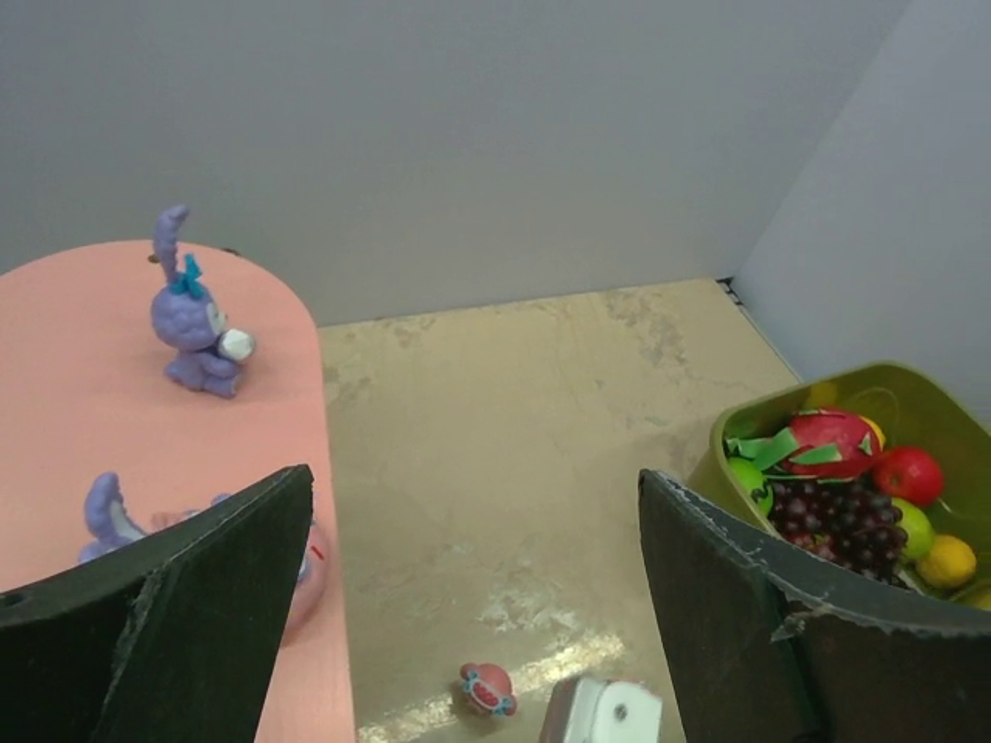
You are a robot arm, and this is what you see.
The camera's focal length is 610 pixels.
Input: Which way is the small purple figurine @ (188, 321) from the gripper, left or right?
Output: left
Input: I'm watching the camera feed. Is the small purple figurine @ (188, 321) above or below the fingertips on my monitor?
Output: above
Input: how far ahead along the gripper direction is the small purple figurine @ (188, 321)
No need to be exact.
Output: 12 cm
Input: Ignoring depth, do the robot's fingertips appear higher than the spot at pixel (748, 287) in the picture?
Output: no
